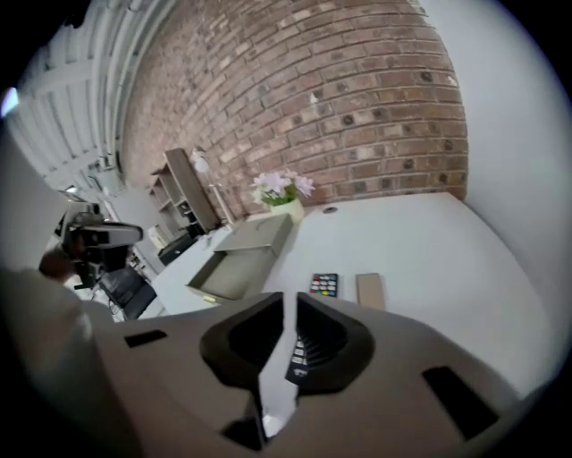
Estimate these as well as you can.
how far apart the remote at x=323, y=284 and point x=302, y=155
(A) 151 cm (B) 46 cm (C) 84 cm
(B)
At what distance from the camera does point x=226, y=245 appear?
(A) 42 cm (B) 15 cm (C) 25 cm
(A)
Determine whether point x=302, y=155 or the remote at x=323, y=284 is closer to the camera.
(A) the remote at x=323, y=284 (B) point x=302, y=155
(A)
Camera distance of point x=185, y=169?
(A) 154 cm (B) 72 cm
(B)
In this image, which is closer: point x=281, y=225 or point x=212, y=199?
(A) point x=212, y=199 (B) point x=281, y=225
(B)
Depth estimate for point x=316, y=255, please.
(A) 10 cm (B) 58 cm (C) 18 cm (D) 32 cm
(D)
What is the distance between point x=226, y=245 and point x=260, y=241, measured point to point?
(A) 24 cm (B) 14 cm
(B)
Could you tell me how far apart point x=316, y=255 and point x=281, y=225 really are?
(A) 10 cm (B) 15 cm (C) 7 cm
(B)
